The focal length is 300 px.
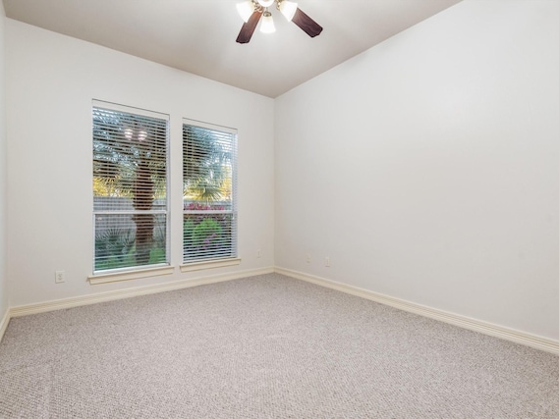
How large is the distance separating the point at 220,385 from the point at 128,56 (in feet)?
11.7

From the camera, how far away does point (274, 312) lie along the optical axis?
290 centimetres

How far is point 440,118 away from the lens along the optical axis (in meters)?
2.67

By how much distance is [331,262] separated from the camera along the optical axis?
12.4 feet

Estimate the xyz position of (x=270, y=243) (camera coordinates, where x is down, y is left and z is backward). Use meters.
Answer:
(0.55, 0.13, -4.73)

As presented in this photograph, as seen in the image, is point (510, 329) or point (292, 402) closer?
point (292, 402)

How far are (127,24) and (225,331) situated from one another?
3.01 metres

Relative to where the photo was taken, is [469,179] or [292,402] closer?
[292,402]

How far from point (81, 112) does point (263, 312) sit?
282 cm

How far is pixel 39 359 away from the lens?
202 cm

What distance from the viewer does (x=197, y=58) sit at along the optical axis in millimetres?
3530

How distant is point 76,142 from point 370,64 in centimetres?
328

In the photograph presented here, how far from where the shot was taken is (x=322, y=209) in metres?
3.91

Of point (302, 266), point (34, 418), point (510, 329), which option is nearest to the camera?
point (34, 418)

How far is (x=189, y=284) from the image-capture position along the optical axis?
392 cm

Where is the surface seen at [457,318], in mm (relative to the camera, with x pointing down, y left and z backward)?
(955, -1559, -2551)

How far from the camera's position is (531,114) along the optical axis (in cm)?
214

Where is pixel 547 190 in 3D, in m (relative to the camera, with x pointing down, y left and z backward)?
(-0.13, -1.92, -2.07)

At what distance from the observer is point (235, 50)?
334 centimetres

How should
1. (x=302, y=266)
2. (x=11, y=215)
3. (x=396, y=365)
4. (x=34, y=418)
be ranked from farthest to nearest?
1. (x=302, y=266)
2. (x=11, y=215)
3. (x=396, y=365)
4. (x=34, y=418)

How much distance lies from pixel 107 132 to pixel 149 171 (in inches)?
23.3

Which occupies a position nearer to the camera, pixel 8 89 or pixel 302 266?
pixel 8 89

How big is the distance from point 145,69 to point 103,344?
3.02 m
